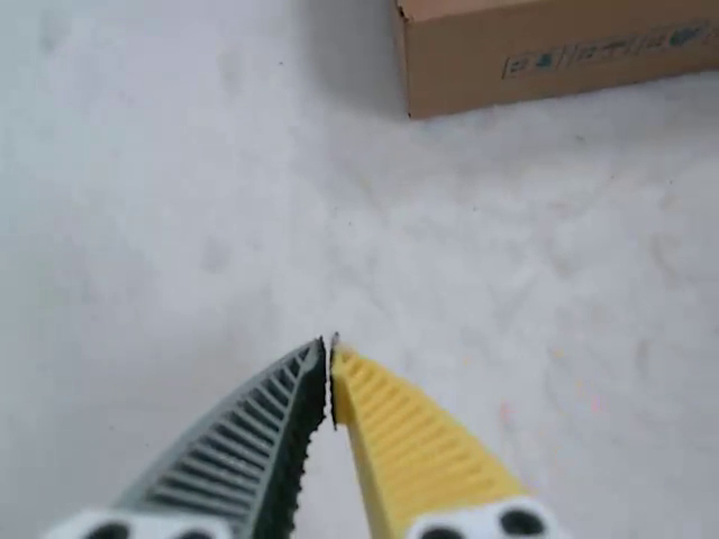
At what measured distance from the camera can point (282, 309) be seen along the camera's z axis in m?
0.18

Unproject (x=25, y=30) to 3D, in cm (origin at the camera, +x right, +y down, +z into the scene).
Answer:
(-15.8, -11.3, 23.8)

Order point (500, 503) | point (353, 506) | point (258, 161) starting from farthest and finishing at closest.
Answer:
1. point (258, 161)
2. point (353, 506)
3. point (500, 503)

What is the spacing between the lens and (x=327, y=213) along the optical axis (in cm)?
18.7

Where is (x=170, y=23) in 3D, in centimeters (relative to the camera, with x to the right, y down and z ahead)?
(-8.4, -10.9, 22.6)

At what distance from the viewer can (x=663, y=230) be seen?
0.556ft

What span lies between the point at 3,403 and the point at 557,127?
0.22 metres

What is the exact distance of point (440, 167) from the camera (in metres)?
0.19

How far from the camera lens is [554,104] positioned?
0.19 meters

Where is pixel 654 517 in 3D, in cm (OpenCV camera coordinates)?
(8.4, 7.1, 14.4)

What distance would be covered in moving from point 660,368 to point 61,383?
20.0cm

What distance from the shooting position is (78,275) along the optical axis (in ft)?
0.63

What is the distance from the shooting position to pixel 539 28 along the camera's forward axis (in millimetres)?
147

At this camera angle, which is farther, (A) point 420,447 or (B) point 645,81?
(B) point 645,81

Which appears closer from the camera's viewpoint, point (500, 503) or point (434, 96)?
point (500, 503)

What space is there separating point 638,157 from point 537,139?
0.113 feet

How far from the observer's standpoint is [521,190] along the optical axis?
18.0 centimetres

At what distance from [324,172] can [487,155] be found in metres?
0.06

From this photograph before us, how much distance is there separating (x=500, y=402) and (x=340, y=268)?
69 millimetres

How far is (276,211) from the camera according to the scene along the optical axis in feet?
0.62

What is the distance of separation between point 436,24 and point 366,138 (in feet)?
0.20

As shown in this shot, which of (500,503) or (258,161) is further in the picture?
(258,161)

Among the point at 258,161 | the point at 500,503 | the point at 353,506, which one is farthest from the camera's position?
the point at 258,161
